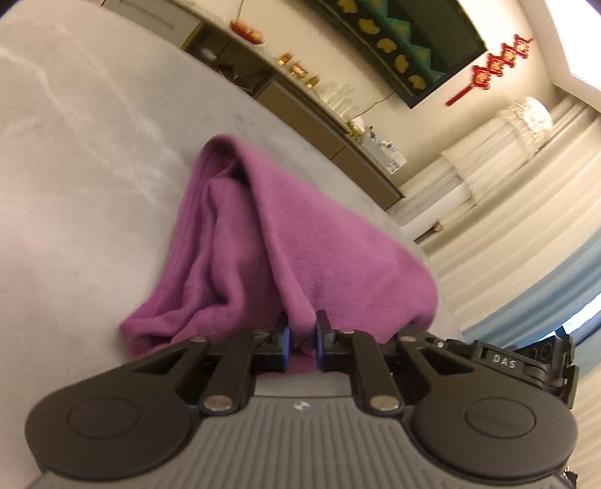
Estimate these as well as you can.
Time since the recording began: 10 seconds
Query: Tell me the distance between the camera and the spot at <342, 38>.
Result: 52.0 inches
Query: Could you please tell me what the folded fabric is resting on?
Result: The folded fabric is resting on a grey marbled table.
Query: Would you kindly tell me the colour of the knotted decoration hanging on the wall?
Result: The hanging knotted decoration is red.
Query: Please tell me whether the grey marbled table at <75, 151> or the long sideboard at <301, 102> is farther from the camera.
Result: The long sideboard
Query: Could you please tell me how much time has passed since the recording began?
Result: 10 seconds have passed since the recording began.
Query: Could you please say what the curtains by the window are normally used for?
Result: Blocking light and giving privacy
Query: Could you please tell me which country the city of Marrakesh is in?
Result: Marrakesh is in Morocco.
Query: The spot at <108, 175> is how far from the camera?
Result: 6.1 inches
